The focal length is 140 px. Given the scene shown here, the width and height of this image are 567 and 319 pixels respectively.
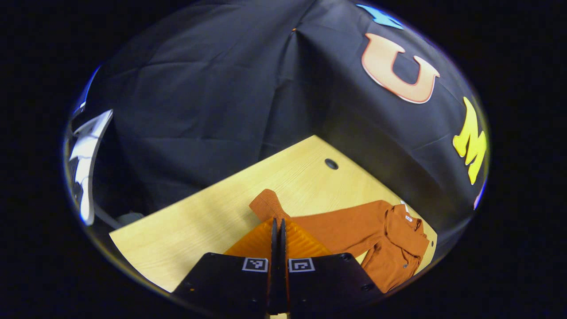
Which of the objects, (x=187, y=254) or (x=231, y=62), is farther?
(x=231, y=62)

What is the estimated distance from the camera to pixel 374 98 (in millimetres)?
345

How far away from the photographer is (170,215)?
0.156 metres

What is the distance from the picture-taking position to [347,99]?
409mm

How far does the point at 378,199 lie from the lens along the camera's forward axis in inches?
14.72

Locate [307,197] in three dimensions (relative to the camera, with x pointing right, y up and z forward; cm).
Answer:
(5.4, -8.5, 29.1)

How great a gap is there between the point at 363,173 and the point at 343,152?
129 millimetres

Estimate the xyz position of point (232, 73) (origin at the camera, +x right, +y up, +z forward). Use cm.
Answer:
(-17.4, 36.0, 38.3)

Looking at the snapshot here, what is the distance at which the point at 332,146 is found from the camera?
0.552 metres

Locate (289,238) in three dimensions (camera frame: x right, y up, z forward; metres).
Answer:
(0.006, -0.071, 0.102)

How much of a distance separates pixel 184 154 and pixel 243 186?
434mm

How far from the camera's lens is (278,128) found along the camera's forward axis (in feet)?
2.046

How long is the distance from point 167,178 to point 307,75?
0.824 m

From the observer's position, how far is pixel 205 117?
1.489ft

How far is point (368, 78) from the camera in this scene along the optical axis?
1.057 ft

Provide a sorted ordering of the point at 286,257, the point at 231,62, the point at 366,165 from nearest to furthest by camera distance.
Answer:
the point at 286,257
the point at 231,62
the point at 366,165

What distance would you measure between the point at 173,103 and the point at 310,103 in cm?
52.5

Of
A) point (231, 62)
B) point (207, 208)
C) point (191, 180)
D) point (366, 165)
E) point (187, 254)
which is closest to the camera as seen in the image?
point (187, 254)

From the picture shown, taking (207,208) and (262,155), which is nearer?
(207,208)

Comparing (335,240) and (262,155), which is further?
(262,155)

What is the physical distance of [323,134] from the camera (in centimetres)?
55.3

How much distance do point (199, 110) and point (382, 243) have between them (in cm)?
72.2

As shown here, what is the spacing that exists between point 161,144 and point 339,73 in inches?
29.18
